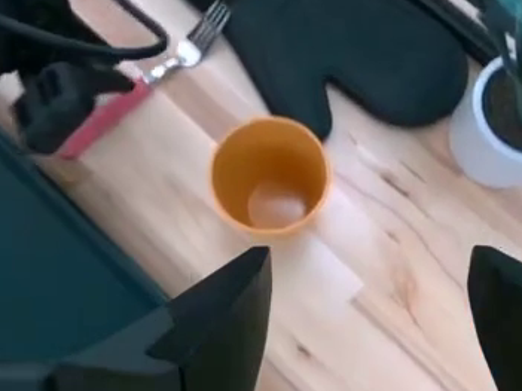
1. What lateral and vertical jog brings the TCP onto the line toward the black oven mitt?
Left by 1.0 centimetres / up by 3.6 centimetres
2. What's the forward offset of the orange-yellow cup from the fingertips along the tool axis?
28.6 centimetres
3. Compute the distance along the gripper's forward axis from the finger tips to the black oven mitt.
37.6 centimetres
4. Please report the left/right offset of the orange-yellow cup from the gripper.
Left by 5.7 centimetres
